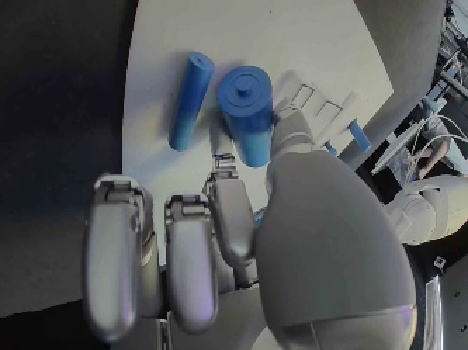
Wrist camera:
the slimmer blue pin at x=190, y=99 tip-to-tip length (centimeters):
5
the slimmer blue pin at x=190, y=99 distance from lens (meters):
0.09
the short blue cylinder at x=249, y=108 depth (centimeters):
10
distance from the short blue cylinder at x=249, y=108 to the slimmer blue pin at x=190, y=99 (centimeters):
3
